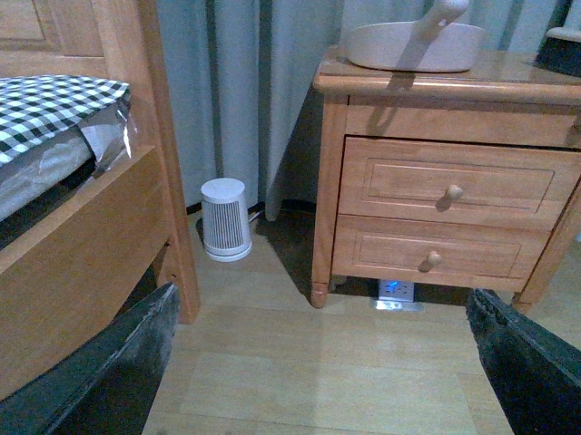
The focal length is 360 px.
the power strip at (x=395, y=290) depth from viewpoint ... 82.8 cm
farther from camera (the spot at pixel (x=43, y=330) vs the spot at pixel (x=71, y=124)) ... The spot at pixel (x=71, y=124)
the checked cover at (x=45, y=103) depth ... 37.9 cm
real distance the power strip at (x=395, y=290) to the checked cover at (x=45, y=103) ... 72.8 cm
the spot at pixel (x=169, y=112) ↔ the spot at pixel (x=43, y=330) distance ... 36.1 cm
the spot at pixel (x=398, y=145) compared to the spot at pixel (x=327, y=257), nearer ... The spot at pixel (x=398, y=145)
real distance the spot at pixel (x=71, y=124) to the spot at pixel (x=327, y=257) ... 48.5 cm
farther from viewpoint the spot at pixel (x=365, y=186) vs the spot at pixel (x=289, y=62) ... The spot at pixel (x=289, y=62)
